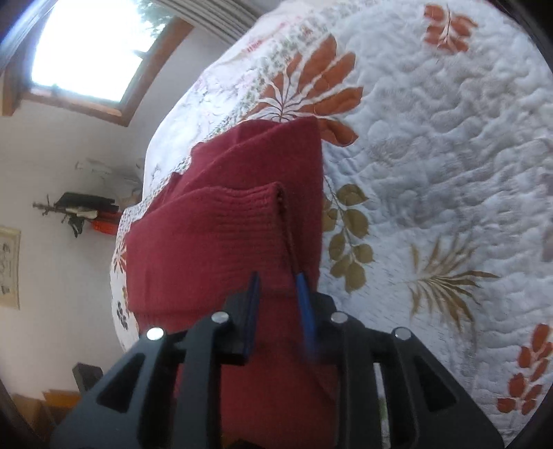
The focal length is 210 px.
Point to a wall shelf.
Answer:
(83, 211)

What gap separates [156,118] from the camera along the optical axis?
69.06 inches

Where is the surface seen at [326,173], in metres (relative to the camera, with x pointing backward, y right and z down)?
(-0.192, 0.045, -0.051)

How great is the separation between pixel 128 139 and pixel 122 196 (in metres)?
0.830

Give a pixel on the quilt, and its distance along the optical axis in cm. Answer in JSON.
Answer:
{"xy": [432, 155], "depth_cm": 13.7}

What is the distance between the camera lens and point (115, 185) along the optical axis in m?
2.241

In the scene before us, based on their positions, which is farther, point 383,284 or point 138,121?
point 138,121

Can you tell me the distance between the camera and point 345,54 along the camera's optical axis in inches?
6.30

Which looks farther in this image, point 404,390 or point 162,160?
point 162,160

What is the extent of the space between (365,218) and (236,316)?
14.4 cm

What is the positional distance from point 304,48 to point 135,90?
2.147 metres

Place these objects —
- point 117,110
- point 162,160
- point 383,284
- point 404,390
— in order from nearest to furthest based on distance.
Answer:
point 404,390 → point 383,284 → point 162,160 → point 117,110

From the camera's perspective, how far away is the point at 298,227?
15.6 centimetres

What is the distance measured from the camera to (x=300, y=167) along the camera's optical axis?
6.37 inches

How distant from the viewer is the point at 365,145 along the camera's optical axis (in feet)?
0.562

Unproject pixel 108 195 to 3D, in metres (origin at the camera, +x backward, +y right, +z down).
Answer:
(-2.137, -2.253, -0.435)

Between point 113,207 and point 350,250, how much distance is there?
2.592 m

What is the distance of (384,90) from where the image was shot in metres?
0.147

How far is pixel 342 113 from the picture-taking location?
7.01 inches
